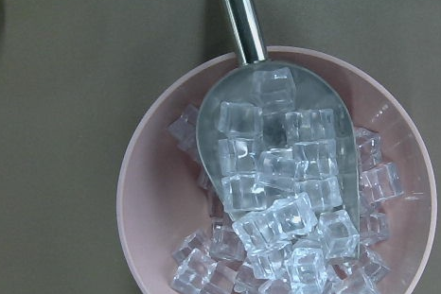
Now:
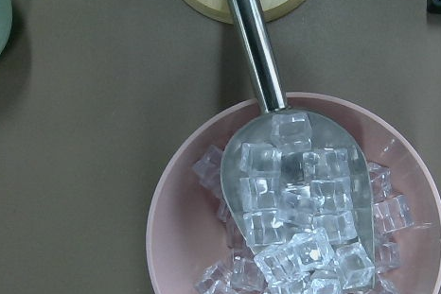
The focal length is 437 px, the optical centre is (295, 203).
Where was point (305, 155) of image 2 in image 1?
[288, 115]
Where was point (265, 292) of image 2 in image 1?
[245, 262]
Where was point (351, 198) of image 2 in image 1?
[337, 163]
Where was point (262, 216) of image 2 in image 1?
[241, 180]
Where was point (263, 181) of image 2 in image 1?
[243, 142]
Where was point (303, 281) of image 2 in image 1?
[284, 250]
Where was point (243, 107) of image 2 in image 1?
[221, 61]
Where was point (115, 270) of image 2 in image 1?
[92, 239]
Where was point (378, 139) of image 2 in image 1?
[368, 102]
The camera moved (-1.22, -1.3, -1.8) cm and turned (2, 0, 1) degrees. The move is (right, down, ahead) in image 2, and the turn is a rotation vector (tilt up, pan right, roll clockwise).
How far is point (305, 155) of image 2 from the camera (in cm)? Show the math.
Match in image 1: (288, 115)
Lens distortion: small
Corrected for the turn = (288, 115) rotated by (-2, 0, -1) degrees = (287, 131)
Parallax in y = 131 − 155 = -24 px
Pixels from centre = 131 − 203 = -72 px
Depth = (focal length × move down − pixels from centre × move ahead) / parallax = (437 × (-1.3) − (-72) × (-1.8)) / (-24) = (-568.1 − 129.6) / (-24) = -697.7 / (-24) = 29.1 cm
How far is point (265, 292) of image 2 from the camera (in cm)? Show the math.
Match in image 1: (245, 262)
Lens distortion: small
Corrected for the turn = (245, 262) rotated by (-2, 0, -1) degrees = (246, 278)
Parallax in x = 246 − 265 = -19 px
Pixels from centre = 246 − 295 = -49 px
Depth = (focal length × move right − pixels from centre × move ahead) / parallax = (437 × (-1.22) − (-49) × (-1.8)) / (-19) = (-533.14 − 88.2) / (-19) = -621.34 / (-19) = 32.7 cm
